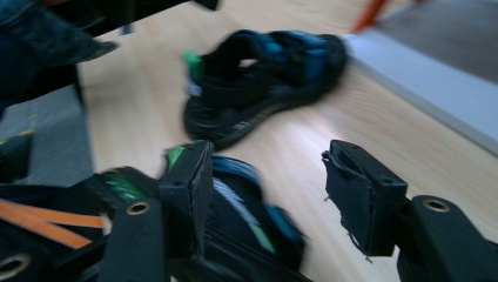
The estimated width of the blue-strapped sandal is 8.4 centimetres.
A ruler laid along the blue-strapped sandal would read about 17.6 centimetres.
